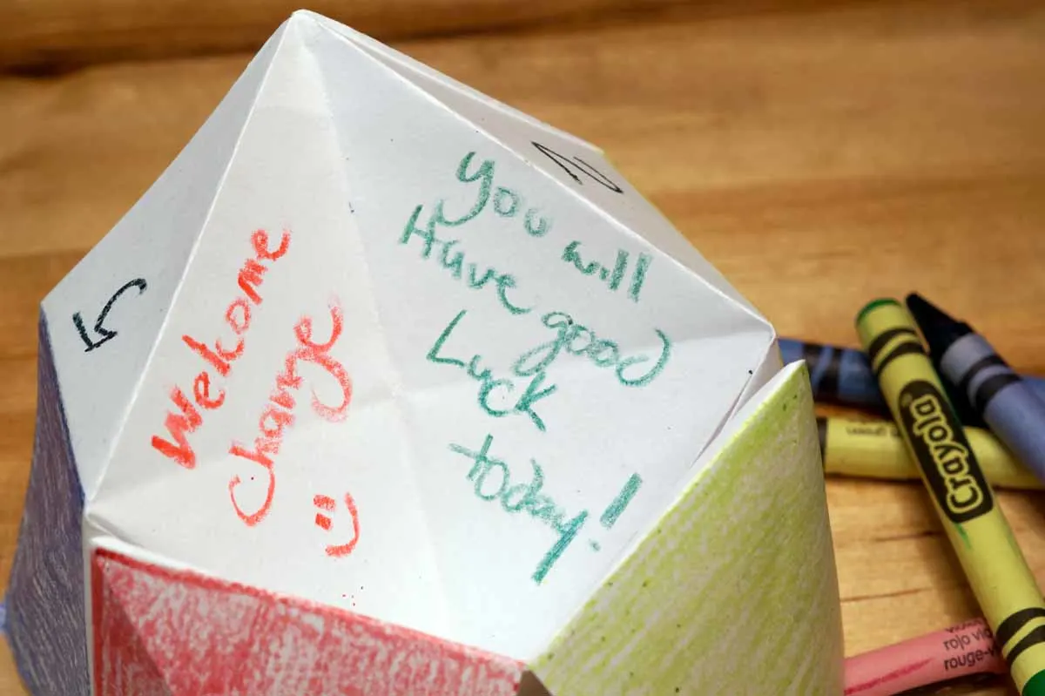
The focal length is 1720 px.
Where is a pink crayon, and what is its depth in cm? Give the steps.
Location: (925, 660)
Edges: (846, 679), (996, 646)
Apparent size = sqrt((996 - 846)**2 + (679 - 646)**2) = 154 px
True size ~ 2.3 cm
Depth = focal length * true size / apparent size = 1720 * 2.3 / 154 = 25.7 cm
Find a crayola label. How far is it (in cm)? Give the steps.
Location: (944, 453)
Edges: (911, 381), (974, 518)
Apparent size = sqrt((974 - 911)**2 + (518 - 381)**2) = 151 px
True size ~ 2.4 cm
Depth = focal length * true size / apparent size = 1720 * 2.4 / 151 = 27.3 cm
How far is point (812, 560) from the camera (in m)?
0.222
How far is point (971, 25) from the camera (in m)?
0.350
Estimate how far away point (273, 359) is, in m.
0.223
